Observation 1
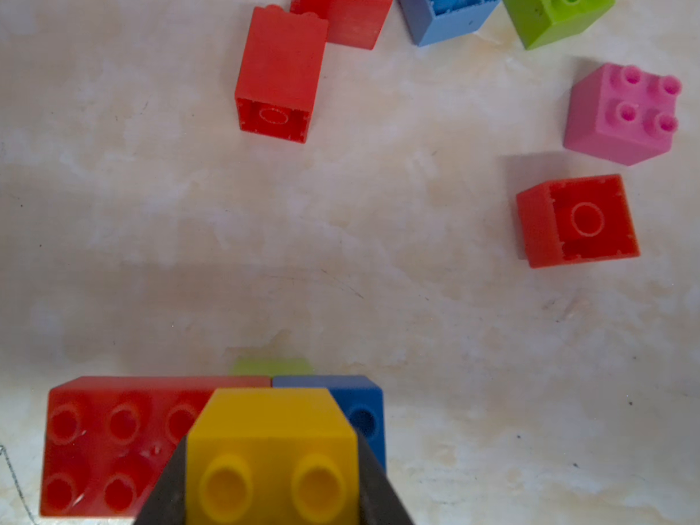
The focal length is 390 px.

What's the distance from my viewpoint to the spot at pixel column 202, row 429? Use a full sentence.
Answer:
The picture puts the spot at pixel column 202, row 429 at a depth of 74mm.
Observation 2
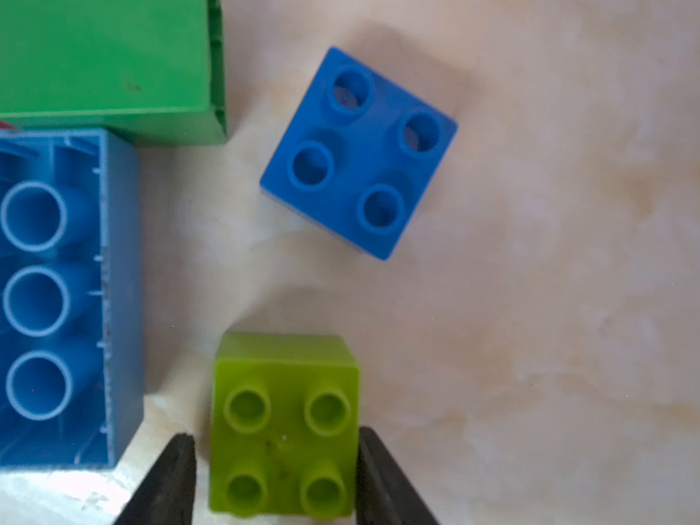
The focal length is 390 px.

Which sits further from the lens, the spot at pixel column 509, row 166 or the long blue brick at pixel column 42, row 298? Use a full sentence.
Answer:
Out of the long blue brick at pixel column 42, row 298 and the spot at pixel column 509, row 166, the one further from the camera is the spot at pixel column 509, row 166.
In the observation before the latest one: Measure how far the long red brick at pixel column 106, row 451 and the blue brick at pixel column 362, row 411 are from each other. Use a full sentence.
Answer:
In the real scene, the long red brick at pixel column 106, row 451 and the blue brick at pixel column 362, row 411 are separated by 74mm, point to point.
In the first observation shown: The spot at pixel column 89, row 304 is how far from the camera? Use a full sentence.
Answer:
The distance from the camera to the spot at pixel column 89, row 304 is 152mm.
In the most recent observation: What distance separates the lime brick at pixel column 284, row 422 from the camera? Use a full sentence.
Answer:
From where the picture was taken, the lime brick at pixel column 284, row 422 is about 84mm away.
